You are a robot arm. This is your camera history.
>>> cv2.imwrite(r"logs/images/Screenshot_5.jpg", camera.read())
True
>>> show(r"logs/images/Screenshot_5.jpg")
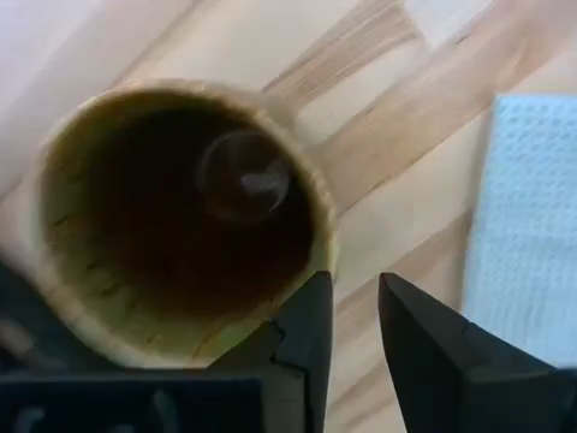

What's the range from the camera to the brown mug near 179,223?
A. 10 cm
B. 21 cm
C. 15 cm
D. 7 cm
B. 21 cm
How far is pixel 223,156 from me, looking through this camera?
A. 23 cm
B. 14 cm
A. 23 cm
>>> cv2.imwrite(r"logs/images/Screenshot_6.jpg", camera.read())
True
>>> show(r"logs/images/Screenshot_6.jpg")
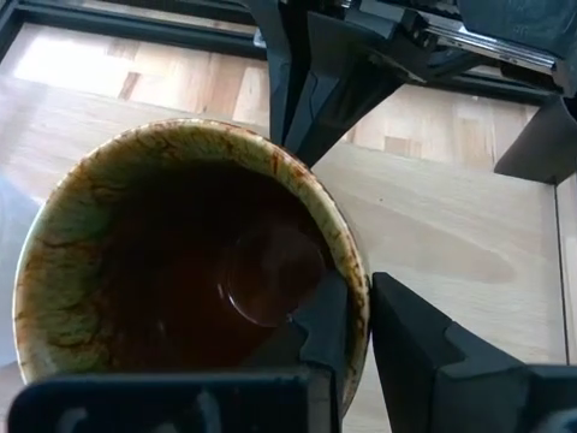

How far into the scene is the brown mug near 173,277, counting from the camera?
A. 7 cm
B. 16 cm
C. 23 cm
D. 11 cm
B. 16 cm
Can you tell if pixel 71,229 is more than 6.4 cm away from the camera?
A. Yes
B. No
A. Yes
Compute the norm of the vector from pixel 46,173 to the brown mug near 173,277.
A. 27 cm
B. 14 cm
B. 14 cm
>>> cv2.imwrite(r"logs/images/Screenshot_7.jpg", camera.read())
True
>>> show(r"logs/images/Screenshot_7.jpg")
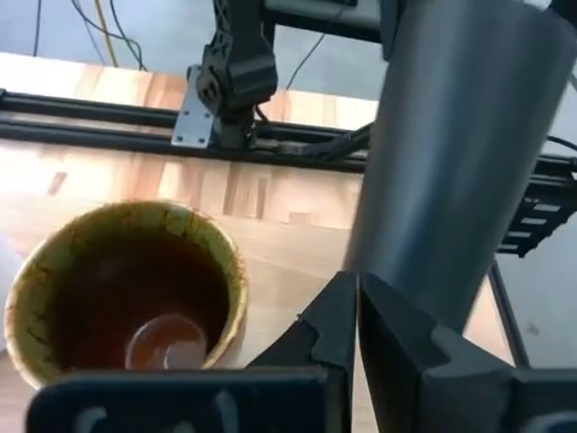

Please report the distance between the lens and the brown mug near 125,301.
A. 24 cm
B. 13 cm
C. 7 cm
A. 24 cm
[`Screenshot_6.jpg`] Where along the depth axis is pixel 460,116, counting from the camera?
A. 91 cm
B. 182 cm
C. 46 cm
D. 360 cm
C. 46 cm
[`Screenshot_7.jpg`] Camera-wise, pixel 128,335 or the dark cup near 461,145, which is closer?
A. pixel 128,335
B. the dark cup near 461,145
B. the dark cup near 461,145
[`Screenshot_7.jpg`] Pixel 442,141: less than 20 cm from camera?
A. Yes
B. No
A. Yes
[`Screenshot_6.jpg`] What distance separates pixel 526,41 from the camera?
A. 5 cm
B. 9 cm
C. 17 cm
B. 9 cm
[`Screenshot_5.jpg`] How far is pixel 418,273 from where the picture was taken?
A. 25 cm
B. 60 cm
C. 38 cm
A. 25 cm
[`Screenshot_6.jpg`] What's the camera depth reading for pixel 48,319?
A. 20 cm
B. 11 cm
B. 11 cm
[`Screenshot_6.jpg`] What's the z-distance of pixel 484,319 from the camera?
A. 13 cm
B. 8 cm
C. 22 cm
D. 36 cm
C. 22 cm
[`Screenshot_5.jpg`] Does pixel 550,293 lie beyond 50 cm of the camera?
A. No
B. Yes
A. No
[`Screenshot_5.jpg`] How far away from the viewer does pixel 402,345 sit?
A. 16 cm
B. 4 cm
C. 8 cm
C. 8 cm
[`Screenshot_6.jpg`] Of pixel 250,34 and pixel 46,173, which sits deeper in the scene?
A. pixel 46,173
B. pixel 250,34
B. pixel 250,34
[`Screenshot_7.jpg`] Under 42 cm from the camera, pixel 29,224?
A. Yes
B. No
A. Yes
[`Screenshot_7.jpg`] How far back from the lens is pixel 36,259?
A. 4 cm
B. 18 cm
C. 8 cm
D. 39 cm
B. 18 cm
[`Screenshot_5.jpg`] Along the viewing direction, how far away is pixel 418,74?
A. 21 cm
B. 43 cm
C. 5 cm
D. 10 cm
A. 21 cm
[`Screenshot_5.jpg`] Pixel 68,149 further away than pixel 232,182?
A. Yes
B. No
B. No
